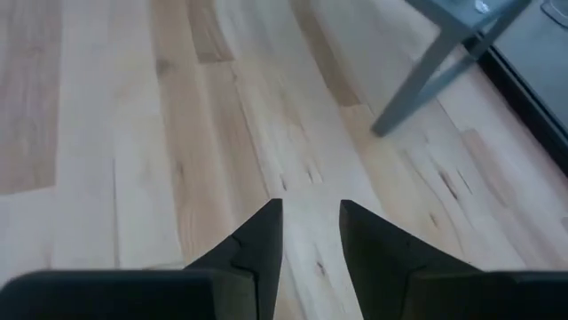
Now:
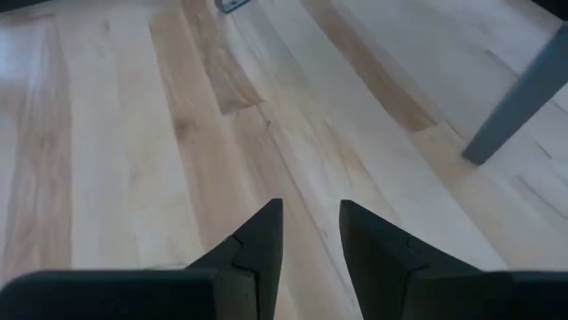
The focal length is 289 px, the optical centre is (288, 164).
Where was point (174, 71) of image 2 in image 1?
[161, 17]
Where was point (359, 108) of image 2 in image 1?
[307, 81]
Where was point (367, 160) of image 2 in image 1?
[305, 119]
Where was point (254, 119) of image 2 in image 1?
[224, 72]
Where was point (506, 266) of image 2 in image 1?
[378, 201]
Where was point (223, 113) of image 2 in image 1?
[200, 61]
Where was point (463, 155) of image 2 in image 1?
[372, 128]
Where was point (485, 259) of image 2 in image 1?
[366, 195]
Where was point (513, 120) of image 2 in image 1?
[400, 104]
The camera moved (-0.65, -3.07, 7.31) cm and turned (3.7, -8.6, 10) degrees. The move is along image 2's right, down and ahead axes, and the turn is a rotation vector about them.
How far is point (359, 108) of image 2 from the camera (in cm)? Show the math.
Same point in image 1: (307, 81)
Lens distortion: small
Corrected for the turn = (307, 81) rotated by (-3.7, 8.6, -10) degrees = (337, 94)
Parallax in x = 337 - 359 = -22 px
Pixels from centre = 337 - 288 = 49 px
Depth = (focal length * move right - pixels from centre * move ahead) / parallax = (289 * (-0.65) - 49 * 7.31) / (-22) = (-187.85 - 358.19) / (-22) = -546.04 / (-22) = 24.8 cm
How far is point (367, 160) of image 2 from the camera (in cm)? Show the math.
Same point in image 1: (305, 119)
Lens distortion: small
Corrected for the turn = (305, 119) rotated by (-3.7, 8.6, -10) degrees = (342, 131)
Parallax in y = 131 - 160 = -29 px
Pixels from centre = 131 - 164 = -33 px
Depth = (focal length * move down - pixels from centre * move ahead) / parallax = (289 * (-3.07) - (-33) * 7.31) / (-29) = (-887.23 - (-241.23)) / (-29) = -646 / (-29) = 22.3 cm
